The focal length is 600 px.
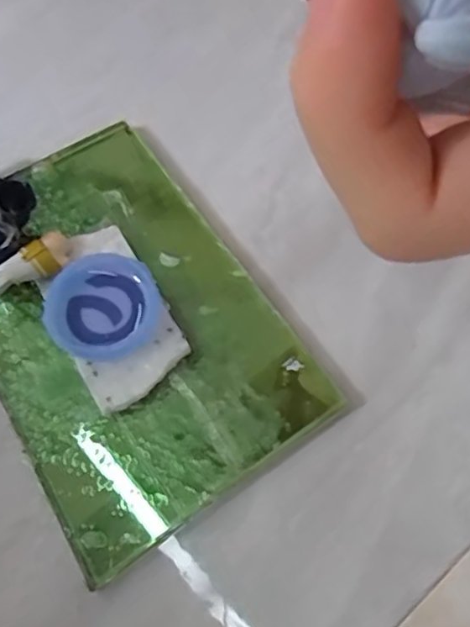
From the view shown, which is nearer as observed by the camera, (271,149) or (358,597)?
(358,597)

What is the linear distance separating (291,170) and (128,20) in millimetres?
76

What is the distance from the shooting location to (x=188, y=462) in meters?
0.138

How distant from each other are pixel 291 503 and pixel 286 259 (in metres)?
0.062

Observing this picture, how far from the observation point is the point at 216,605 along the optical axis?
130 millimetres

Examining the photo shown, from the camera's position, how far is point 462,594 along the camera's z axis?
0.125 m

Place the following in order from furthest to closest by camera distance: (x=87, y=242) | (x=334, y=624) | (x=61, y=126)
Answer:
(x=61, y=126) > (x=87, y=242) > (x=334, y=624)

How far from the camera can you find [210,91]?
0.182 meters

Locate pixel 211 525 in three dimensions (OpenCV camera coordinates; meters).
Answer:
(-0.005, 0.048, 0.136)

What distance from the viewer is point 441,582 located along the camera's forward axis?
0.417ft

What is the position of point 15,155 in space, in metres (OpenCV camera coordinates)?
(-0.062, -0.045, 0.178)

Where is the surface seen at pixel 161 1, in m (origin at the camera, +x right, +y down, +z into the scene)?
(-0.023, -0.100, 0.196)

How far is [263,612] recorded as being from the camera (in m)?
0.128

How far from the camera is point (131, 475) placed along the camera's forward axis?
5.48 inches

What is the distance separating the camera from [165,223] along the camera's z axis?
16.0cm

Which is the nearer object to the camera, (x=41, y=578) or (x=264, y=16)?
(x=41, y=578)

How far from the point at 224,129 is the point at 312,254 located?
0.158ft

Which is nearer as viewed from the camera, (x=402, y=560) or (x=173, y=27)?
(x=402, y=560)

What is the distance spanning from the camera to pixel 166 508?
136mm

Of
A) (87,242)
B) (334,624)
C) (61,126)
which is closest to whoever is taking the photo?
(334,624)

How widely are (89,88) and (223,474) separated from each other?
0.122 meters
